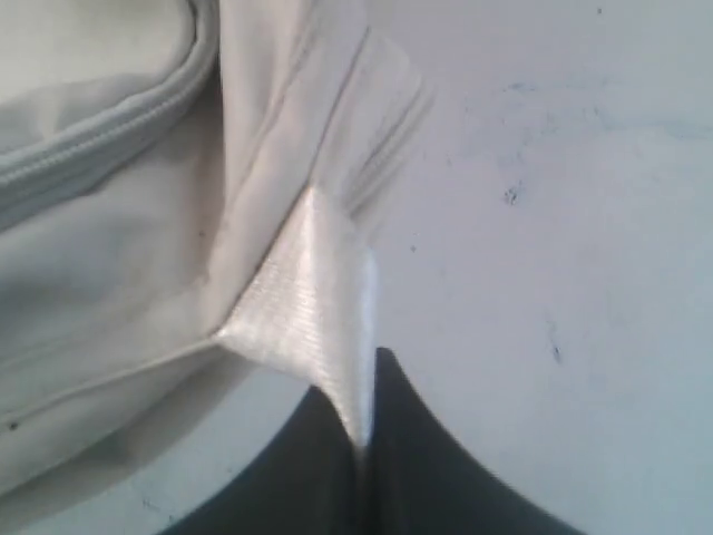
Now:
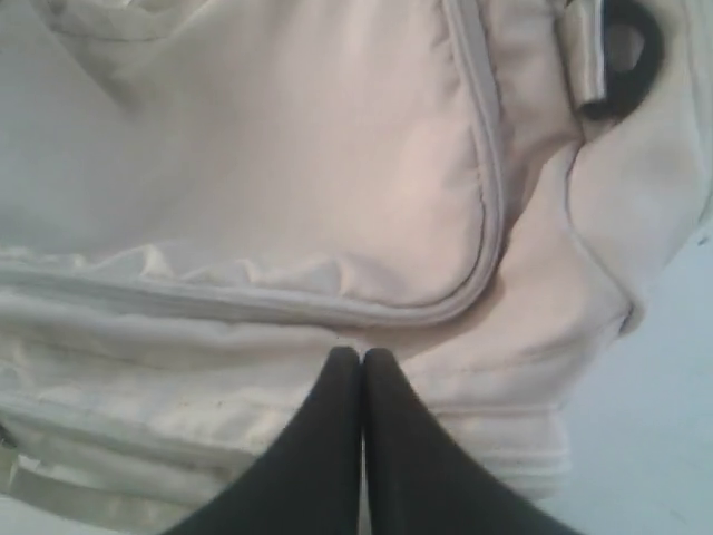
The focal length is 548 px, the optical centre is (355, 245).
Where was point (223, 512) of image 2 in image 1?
on the gripper
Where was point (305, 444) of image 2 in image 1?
on the gripper
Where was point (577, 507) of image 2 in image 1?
out of view
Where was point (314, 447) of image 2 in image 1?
on the gripper
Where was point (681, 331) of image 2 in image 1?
out of view
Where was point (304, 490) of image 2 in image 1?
on the gripper
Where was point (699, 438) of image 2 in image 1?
out of view
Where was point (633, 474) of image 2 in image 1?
out of view
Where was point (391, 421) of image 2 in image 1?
on the gripper
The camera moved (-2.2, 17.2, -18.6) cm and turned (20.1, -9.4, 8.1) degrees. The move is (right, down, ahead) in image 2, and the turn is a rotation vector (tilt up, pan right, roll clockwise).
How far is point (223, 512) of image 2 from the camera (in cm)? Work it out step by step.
Same point in image 1: it moves with the camera, so can't triangulate
Estimated depth ~ 6.2 cm
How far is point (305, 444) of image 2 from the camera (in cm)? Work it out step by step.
Same point in image 1: it moves with the camera, so can't triangulate
Estimated depth ~ 7.9 cm
